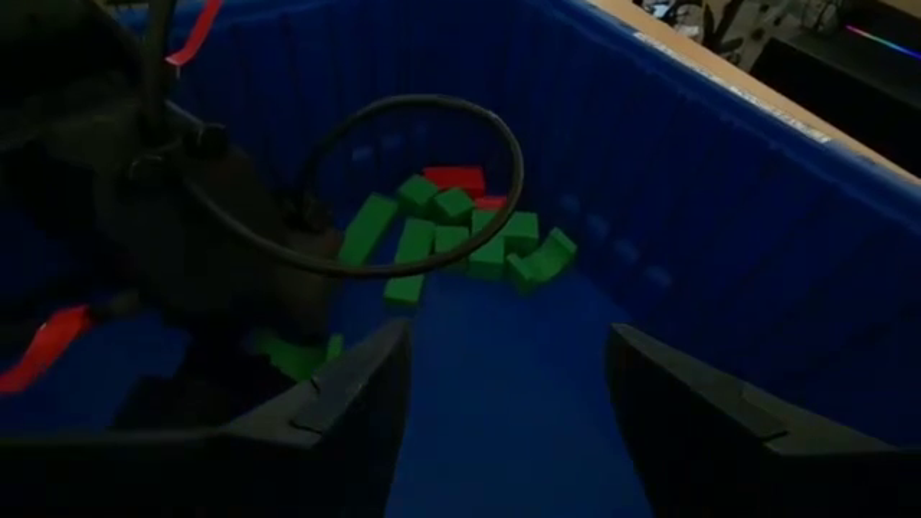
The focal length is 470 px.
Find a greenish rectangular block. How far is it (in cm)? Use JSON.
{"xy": [455, 206], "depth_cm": 43.3}
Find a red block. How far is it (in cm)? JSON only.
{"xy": [449, 177], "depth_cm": 46.7}
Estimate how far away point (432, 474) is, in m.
0.317
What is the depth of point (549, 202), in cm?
42.8
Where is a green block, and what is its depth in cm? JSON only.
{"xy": [418, 192], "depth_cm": 43.7}
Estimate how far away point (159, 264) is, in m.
0.182
